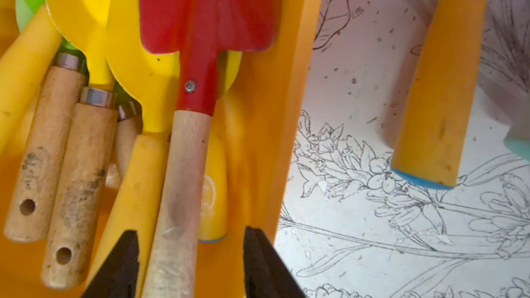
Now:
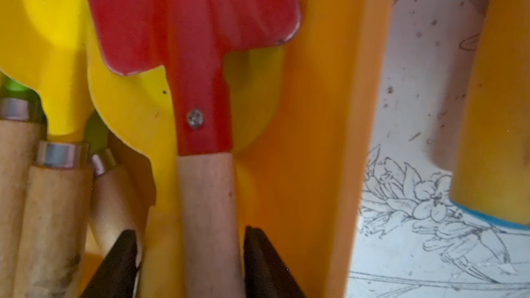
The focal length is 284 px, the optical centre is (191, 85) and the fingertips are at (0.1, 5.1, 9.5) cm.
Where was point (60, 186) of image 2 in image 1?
[96, 118]
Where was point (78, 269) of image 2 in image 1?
[102, 179]
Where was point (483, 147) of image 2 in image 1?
[414, 125]
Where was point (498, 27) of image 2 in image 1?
[434, 36]
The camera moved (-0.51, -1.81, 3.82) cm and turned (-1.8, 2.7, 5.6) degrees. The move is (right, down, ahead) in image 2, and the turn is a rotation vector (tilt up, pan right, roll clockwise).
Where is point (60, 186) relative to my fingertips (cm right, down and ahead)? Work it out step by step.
Match in image 1: (96, 118)
Lens distortion: small
Without the rotation = (96, 118) rotated by (1.8, -2.7, -5.6) degrees = (85, 119)
Disparity in y = 119 − 186 = -67 px
Pixels from centre = 119 − 85 = 34 px
Depth = (focal length × move down − pixels from centre × move ahead) / disparity = (284 × (-1.81) − 34 × 3.82) / (-67) = (-514.04 − 129.88) / (-67) = -643.92 / (-67) = 9.6 cm
Right of the camera ≈ -4.4 cm
Down from the camera ≈ 3.2 cm
From the fingertips = (right, down, depth) − fingertips = (-4.4, 3.2, 9.6) − (0.1, 5.1, 9.5) = (-4.5, -1.9, 0.1) cm
Between the fingers? maybe
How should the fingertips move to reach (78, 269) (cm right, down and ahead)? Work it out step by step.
Match in image 1: (102, 179)
Lens distortion: small
Without the rotation = (102, 179) rotated by (1.8, -2.7, -5.6) degrees = (97, 179)
Disparity in y = 179 − 269 = -90 px
Pixels from centre = 179 − 85 = 94 px
Depth = (focal length × move down − pixels from centre × move ahead) / disparity = (284 × (-1.81) − 94 × 3.82) / (-90) = (-514.04 − 359.08) / (-90) = -873.12 / (-90) = 9.7 cm
Right of the camera ≈ -3.9 cm
Down from the camera ≈ 5.9 cm
From the fingertips = (right, down, depth) − fingertips = (-3.9, 5.9, 9.7) − (0.1, 5.1, 9.5) = (-4.0, 0.8, 0.2) cm
Between the fingers? maybe
